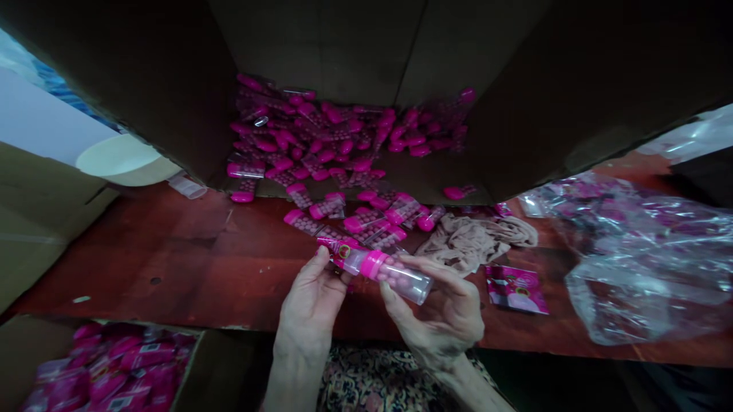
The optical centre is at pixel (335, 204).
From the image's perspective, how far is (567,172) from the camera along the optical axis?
23.9 centimetres

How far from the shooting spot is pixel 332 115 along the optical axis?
38.7 cm

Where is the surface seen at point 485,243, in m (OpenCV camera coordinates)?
(0.239, 0.082, 0.288)

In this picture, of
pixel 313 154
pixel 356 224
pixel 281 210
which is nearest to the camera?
pixel 356 224

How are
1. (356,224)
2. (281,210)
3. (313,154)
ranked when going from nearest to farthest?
1. (356,224)
2. (281,210)
3. (313,154)

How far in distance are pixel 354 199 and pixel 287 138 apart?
0.207m

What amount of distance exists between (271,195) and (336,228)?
16.0cm

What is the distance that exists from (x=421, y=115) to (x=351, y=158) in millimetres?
218

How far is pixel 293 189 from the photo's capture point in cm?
35.7

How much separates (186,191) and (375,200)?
37.1cm

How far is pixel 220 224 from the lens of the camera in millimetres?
334

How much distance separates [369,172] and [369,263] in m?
0.249

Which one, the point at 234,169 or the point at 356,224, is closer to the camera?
the point at 356,224

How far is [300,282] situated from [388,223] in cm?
17.9

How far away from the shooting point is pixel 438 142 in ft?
1.384

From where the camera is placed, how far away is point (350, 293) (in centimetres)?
26.2

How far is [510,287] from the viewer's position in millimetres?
258

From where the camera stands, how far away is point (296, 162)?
0.397 metres

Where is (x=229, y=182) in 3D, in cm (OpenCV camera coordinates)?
(-21.1, -5.8, 35.6)

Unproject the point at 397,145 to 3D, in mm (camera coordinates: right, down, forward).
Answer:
(142, -182, 419)

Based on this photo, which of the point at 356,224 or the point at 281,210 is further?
the point at 281,210

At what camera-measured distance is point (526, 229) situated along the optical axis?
303mm
